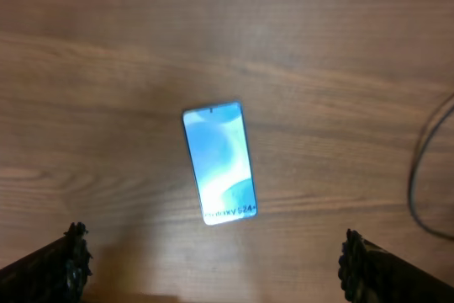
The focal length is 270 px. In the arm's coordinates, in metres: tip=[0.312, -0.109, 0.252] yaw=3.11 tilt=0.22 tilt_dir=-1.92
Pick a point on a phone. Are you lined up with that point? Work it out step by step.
Phone: pixel (214, 130)
Going straight down, the gripper lands at: (203, 130)
Gap right in the picture ~ 0.013 m
Gap up in the picture ~ 0.000 m
Picture right, in the arm's axes = (cos(yaw), sin(yaw)) = (cos(3.11), sin(3.11)) = (-1.000, 0.032)
Picture up, in the arm's axes = (-sin(yaw), cos(yaw)) = (-0.032, -1.000)
Move = gap right * picture right + gap up * picture up = 0.013 * (-1.000, 0.032) + 0.000 * (-0.032, -1.000) = (-0.013, 0.000) m
Goal = tip + move = (0.312, -0.109) + (-0.013, 0.000) = (0.299, -0.109) m
Distance to move = sqrt((-0.013)**2 + 0.000**2) = 0.013 m
Lined up (within 0.02 m)? 0.013 < 0.02, so yes
